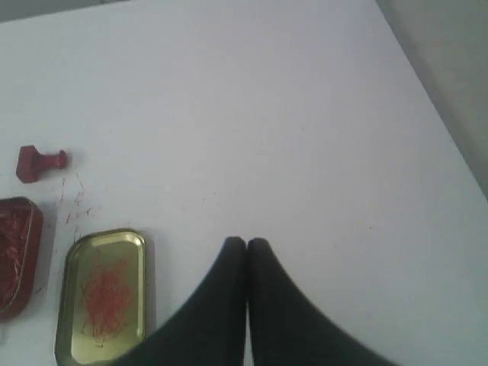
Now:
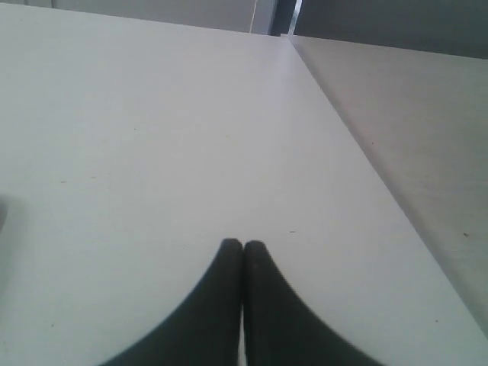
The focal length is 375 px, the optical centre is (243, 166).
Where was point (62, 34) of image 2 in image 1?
[136, 32]
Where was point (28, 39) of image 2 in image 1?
[111, 47]
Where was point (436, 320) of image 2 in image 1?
out of view
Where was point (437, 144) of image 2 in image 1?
out of view
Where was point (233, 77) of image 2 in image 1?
[301, 43]
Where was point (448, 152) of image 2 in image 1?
out of view
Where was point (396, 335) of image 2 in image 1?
[465, 316]
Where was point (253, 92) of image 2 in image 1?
[323, 60]
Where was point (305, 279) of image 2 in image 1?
[385, 271]
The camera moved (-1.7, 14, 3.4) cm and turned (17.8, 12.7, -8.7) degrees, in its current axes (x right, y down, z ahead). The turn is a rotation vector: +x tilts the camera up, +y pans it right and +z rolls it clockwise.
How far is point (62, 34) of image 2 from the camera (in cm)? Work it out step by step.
Match in image 1: (136, 32)
Lens distortion: small
With the camera's turn undone = (136, 32) rotated by (-17.8, -12.7, 8.7) degrees = (63, 127)
Parallax in y = 127 − 34 = 93 px
Pixels from centre = 127 − 166 = -39 px
Depth = (focal length × move down − pixels from centre × move ahead) ÷ parallax = (375 × 14 − (-39) × 3.4) ÷ 93 = (5250 − (-132.6)) ÷ 93 = 5382.6 ÷ 93 = 57.9 cm
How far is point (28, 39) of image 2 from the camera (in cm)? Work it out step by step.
Match in image 1: (111, 47)
Lens distortion: small
With the camera's turn undone = (111, 47) rotated by (-17.8, -12.7, 8.7) degrees = (32, 136)
Parallax in y = 136 − 39 = 97 px
Pixels from centre = 136 − 166 = -30 px
Depth = (focal length × move down − pixels from centre × move ahead) ÷ parallax = (375 × 14 − (-30) × 3.4) ÷ 97 = (5250 − (-102)) ÷ 97 = 5352 ÷ 97 = 55.2 cm
